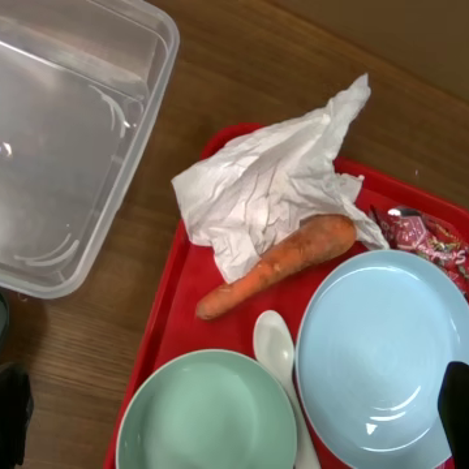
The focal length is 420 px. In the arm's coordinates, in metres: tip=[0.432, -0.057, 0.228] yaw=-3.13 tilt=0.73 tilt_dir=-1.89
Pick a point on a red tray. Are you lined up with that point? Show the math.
Red tray: pixel (179, 334)
Where the gripper would land, going straight down: (148, 346)
Offset right in the image: about 0.023 m
Offset up in the image: about 0.009 m
Image right, in the arm's axes = (cos(yaw), sin(yaw)) = (cos(-3.13), sin(-3.13)) = (-1.000, -0.012)
Image up, in the arm's axes = (-sin(yaw), cos(yaw)) = (0.012, -1.000)
Move = offset right * image right + offset up * image up = 0.023 * (-1.000, -0.012) + 0.009 * (0.012, -1.000) = (-0.023, -0.009) m
New position = tip + move = (0.432, -0.057) + (-0.023, -0.009) = (0.409, -0.066) m
Distance to move = sqrt((-0.023)^2 + (-0.009)^2) = 0.025 m
Lined up (within 0.02 m)? 0.025 >= 0.02, so no
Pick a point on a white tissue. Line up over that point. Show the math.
White tissue: pixel (269, 183)
Where the gripper would land, going straight down: (148, 346)
Offset right in the image: about 0.086 m
Offset up in the image: about 0.128 m
Image right, in the arm's axes = (cos(yaw), sin(yaw)) = (cos(-3.13), sin(-3.13)) = (-1.000, -0.012)
Image up, in the arm's axes = (-sin(yaw), cos(yaw)) = (0.012, -1.000)
Move = offset right * image right + offset up * image up = 0.086 * (-1.000, -0.012) + 0.128 * (0.012, -1.000) = (-0.084, -0.129) m
New position = tip + move = (0.432, -0.057) + (-0.084, -0.129) = (0.348, -0.186) m
Distance to move = sqrt((-0.084)^2 + (-0.129)^2) = 0.154 m
Lined up before moving (within 0.02 m)? 0.154 >= 0.02, so no
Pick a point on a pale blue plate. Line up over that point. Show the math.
Pale blue plate: pixel (390, 326)
Where the gripper would land, going straight down: (148, 346)
Offset right in the image: about 0.211 m
Offset up in the image: about 0.018 m
Image right, in the arm's axes = (cos(yaw), sin(yaw)) = (cos(-3.13), sin(-3.13)) = (-1.000, -0.012)
Image up, in the arm's axes = (-sin(yaw), cos(yaw)) = (0.012, -1.000)
Move = offset right * image right + offset up * image up = 0.211 * (-1.000, -0.012) + 0.018 * (0.012, -1.000) = (-0.211, -0.021) m
New position = tip + move = (0.432, -0.057) + (-0.211, -0.021) = (0.221, -0.078) m
Distance to move = sqrt((-0.211)^2 + (-0.021)^2) = 0.212 m
Lined up before moving (within 0.02 m)? 0.212 >= 0.02, so no
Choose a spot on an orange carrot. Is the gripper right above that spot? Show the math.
Orange carrot: pixel (321, 240)
Where the gripper would land, going straight down: (148, 346)
Offset right in the image: about 0.127 m
Offset up in the image: about 0.083 m
Image right, in the arm's axes = (cos(yaw), sin(yaw)) = (cos(-3.13), sin(-3.13)) = (-1.000, -0.012)
Image up, in the arm's axes = (-sin(yaw), cos(yaw)) = (0.012, -1.000)
Move = offset right * image right + offset up * image up = 0.127 * (-1.000, -0.012) + 0.083 * (0.012, -1.000) = (-0.126, -0.085) m
New position = tip + move = (0.432, -0.057) + (-0.126, -0.085) = (0.306, -0.142) m
Distance to move = sqrt((-0.126)^2 + (-0.085)^2) = 0.152 m
Lined up (within 0.02 m)? 0.152 >= 0.02, so no
